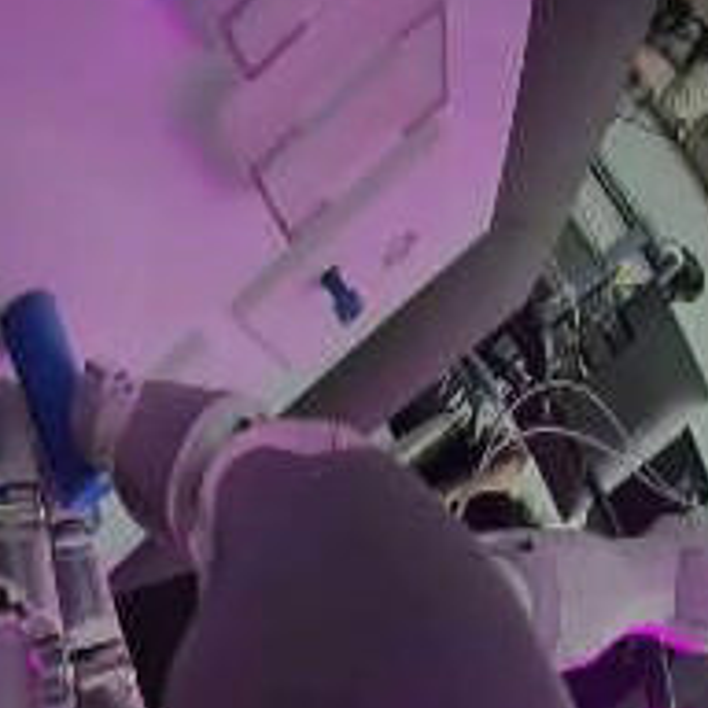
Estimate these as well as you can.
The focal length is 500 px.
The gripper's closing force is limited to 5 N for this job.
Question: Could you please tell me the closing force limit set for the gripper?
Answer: 5 N

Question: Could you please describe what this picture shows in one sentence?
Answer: A tilted, blurry view past parts of a robot arm shows a pink-lit board with rectangular outlines and a small blue object on it, beside a cluttered area with cables.

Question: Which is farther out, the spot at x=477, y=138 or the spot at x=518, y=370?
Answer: the spot at x=518, y=370

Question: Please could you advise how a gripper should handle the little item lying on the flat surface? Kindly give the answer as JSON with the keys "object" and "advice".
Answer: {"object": "small blue object", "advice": "Approach slowly from above, grip it gently around its narrow middle, and lift it straight up off the surface."}

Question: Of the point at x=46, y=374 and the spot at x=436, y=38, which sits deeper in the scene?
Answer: the spot at x=436, y=38

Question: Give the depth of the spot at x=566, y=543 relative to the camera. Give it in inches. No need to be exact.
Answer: 17 in

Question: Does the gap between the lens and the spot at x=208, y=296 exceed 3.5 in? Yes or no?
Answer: yes

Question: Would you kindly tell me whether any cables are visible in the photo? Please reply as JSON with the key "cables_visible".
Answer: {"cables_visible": "yes"}

